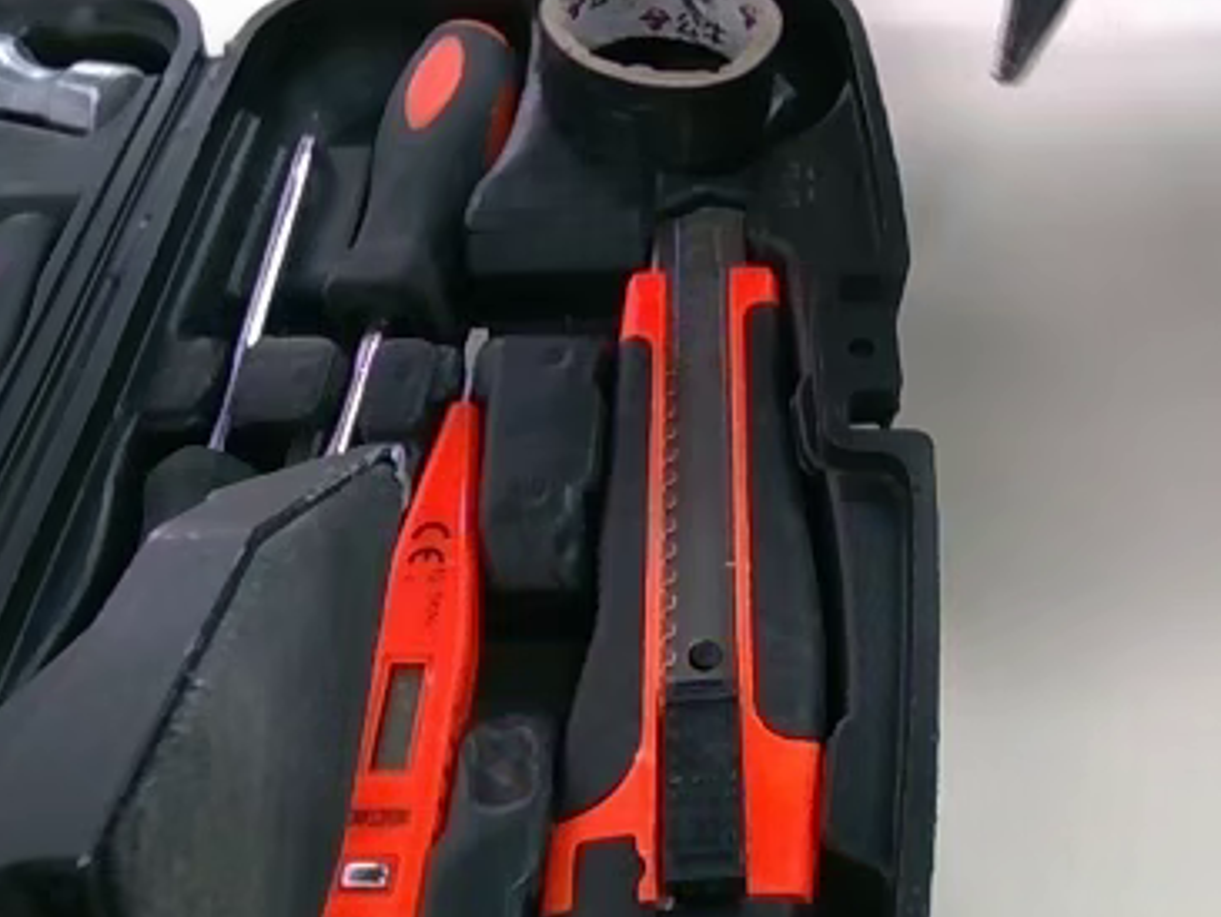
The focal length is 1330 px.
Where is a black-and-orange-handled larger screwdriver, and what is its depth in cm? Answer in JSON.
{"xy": [684, 865], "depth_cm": 17.5}
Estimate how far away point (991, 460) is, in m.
0.241
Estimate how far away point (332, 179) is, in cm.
27.6
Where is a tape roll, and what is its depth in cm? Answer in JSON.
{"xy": [653, 78], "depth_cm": 25.9}
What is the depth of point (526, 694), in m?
0.198
